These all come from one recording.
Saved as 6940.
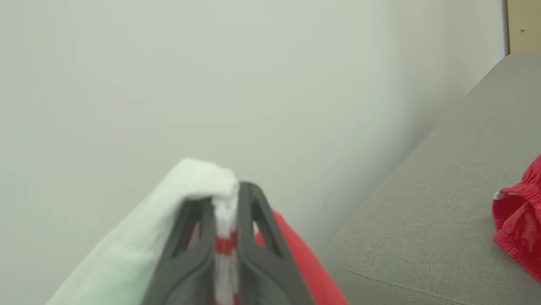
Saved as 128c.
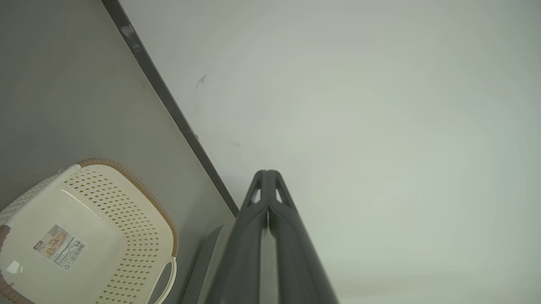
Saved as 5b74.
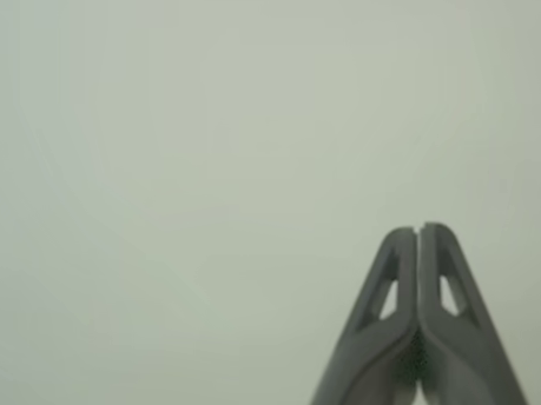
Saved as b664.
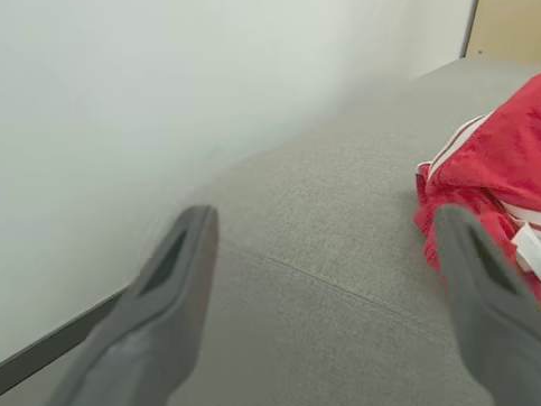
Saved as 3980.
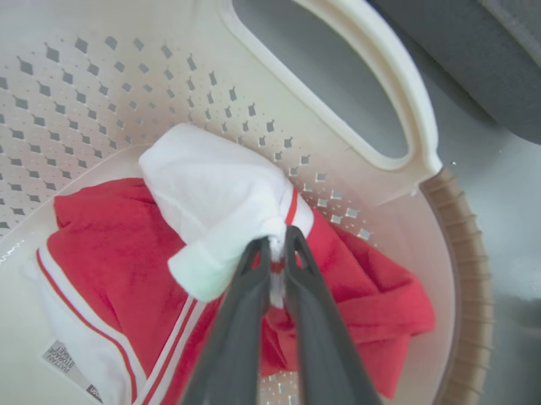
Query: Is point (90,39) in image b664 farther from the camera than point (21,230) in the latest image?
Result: yes
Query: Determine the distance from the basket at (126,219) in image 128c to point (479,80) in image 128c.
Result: 107.8 centimeters
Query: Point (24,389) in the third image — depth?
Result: 99.9 centimeters
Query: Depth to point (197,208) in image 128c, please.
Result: 91.2 centimeters
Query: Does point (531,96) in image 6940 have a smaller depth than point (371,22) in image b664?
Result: yes
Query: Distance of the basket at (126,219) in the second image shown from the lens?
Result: 46.3 centimeters
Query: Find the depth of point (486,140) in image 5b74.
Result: 74.0 centimeters
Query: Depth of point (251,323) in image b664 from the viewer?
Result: 50.2 centimeters
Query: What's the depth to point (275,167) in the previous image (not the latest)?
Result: 62.4 centimeters
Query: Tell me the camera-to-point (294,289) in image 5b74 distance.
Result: 85.9 centimeters
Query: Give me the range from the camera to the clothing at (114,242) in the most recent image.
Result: 18.6 centimeters
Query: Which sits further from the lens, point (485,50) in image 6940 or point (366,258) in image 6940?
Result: point (485,50) in image 6940
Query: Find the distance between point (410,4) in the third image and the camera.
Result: 68.8 centimeters
